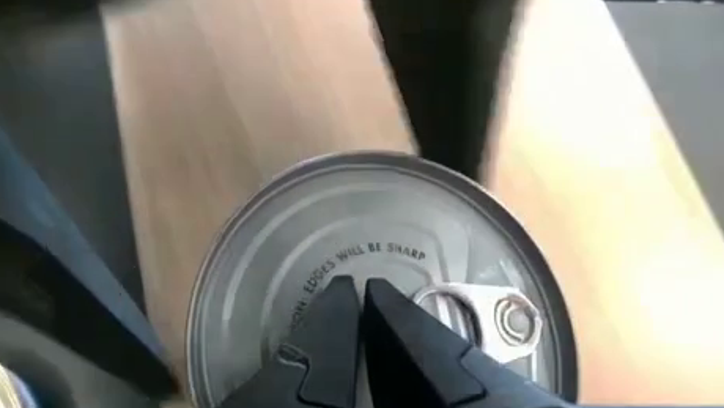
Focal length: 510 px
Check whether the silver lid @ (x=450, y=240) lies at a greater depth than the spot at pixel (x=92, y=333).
Yes

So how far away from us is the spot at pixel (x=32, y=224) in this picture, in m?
0.086 metres

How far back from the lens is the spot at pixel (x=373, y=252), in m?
0.111 metres

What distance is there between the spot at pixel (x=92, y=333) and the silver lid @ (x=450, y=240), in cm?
7.7 centimetres

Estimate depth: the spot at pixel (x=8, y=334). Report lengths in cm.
22.9 centimetres

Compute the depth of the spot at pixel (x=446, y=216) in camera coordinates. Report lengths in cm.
11.7 centimetres

